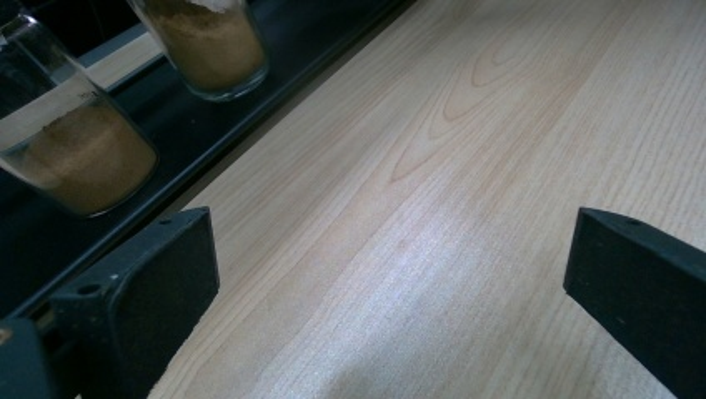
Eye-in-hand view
Depth of the surface at <666, 65> from the viewer? (in m) That's 0.209 m.
How big is the depth gap between the surface at <277, 42> and the surface at <430, 248>? (in m) About 0.181 m.
The surface at <253, 225> or the surface at <478, 67>: which one is nearer the camera? I'd say the surface at <253, 225>.
Please report the distance between the lens and the surface at <556, 333>. (in m) Roughly 0.131 m from the viewpoint.
Say the depth of the surface at <149, 180>. (in m) Its depth is about 0.241 m.
